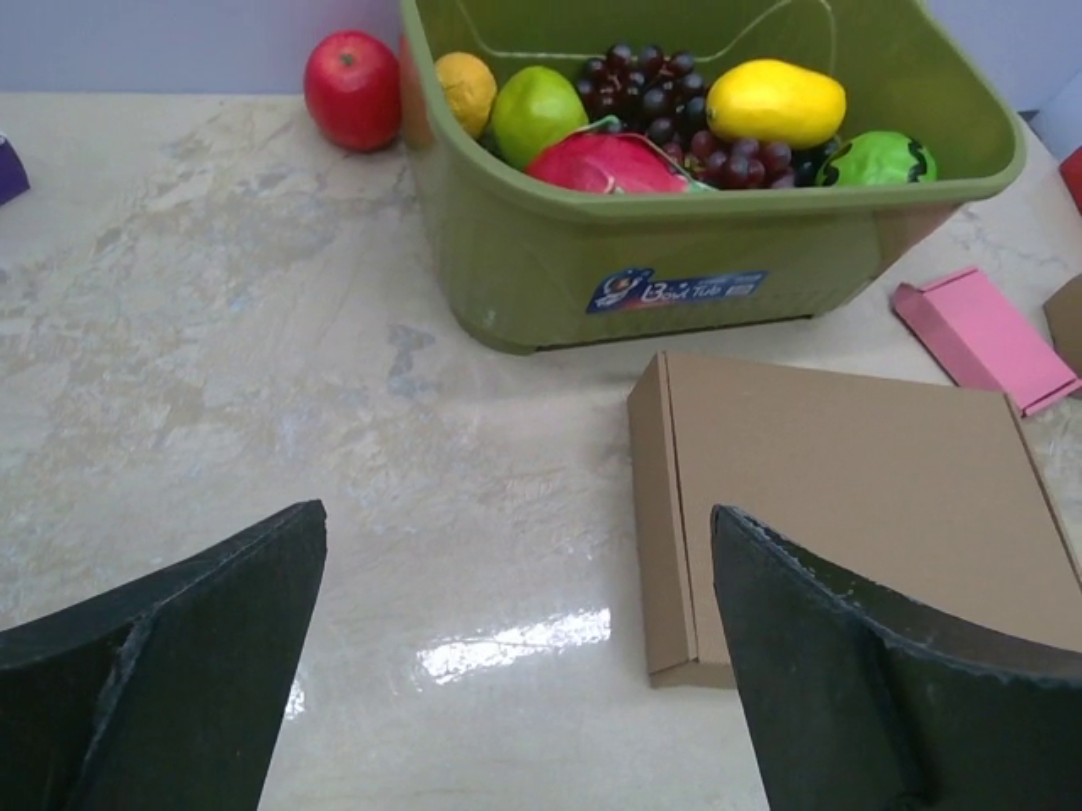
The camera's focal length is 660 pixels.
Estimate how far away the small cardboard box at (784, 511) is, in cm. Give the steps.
Physical size ≈ 26.3 cm
Endpoints: (638, 523), (1046, 492)
Apparent size = √((1046 − 638)² + (523 − 492)²) = 409 px
Distance from the camera = focal length × physical size / apparent size = 660 × 26.3 / 409 = 42.4 cm
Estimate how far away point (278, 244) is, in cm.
45.4
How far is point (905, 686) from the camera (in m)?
0.07
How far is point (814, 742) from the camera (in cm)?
9.3
